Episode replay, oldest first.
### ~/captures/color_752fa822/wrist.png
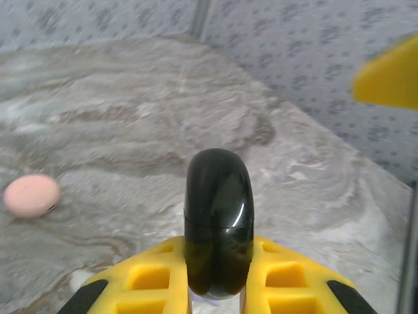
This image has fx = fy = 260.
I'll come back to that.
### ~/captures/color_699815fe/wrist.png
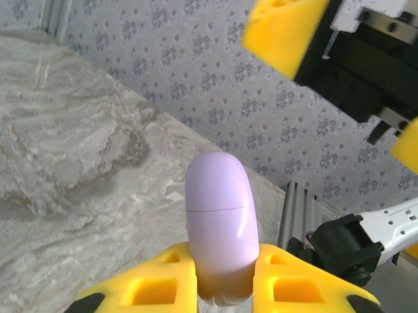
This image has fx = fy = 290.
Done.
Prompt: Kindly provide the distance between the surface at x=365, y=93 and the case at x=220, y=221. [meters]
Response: ~0.140 m

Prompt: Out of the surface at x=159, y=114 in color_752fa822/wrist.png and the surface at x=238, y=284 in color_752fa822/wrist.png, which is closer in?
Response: The surface at x=238, y=284 in color_752fa822/wrist.png

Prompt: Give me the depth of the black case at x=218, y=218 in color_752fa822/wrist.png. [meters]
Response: ~0.067 m

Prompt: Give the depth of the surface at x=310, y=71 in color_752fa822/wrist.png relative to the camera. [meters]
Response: ~0.675 m

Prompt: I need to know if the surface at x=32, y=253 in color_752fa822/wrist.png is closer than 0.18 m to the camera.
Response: Nope

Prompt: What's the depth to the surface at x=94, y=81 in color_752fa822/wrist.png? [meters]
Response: ~0.459 m

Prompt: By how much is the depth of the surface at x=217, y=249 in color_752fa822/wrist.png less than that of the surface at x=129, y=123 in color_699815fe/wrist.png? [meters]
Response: 0.533 m

